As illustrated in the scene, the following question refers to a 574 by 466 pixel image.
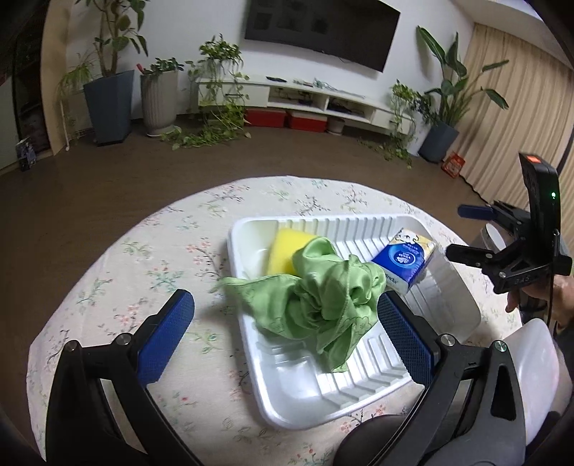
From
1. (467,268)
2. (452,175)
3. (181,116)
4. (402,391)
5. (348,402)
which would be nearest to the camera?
(348,402)

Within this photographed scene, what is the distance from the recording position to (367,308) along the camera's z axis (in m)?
0.142

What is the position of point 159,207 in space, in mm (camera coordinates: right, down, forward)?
(-573, -97, 889)

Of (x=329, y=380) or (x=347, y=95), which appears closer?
(x=329, y=380)

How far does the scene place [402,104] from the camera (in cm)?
166.8

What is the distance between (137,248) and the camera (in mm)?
201

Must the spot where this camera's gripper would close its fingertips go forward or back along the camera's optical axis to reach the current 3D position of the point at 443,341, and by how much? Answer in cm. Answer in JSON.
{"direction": "back", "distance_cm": 6.9}

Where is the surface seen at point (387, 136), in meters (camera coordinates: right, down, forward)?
(1.105, -1.005, 2.071)

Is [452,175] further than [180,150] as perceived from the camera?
Yes

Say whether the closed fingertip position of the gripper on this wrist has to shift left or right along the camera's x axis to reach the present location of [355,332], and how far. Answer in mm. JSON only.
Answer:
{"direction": "right", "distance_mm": 48}

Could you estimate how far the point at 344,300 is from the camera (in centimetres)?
12.1

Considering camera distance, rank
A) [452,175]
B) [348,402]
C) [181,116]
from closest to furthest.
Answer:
[348,402], [181,116], [452,175]

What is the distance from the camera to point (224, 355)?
0.152 metres

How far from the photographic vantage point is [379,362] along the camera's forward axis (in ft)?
0.544

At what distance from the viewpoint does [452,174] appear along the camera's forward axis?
204.7cm

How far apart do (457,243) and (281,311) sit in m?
0.376

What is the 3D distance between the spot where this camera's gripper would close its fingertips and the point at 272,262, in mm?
67

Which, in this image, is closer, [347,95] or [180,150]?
[180,150]

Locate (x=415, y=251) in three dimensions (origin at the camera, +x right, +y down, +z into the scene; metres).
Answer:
(0.147, 0.025, 0.219)

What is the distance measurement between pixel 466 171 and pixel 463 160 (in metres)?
0.281

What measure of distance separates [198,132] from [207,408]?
1632mm

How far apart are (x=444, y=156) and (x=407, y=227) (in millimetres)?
2795

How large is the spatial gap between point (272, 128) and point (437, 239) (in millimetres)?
1681

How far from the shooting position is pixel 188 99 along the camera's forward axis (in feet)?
4.570

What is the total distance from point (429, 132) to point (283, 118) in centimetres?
165.3

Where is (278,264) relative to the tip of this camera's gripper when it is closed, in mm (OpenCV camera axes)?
(-6, -3, 64)

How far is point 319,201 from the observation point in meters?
0.321
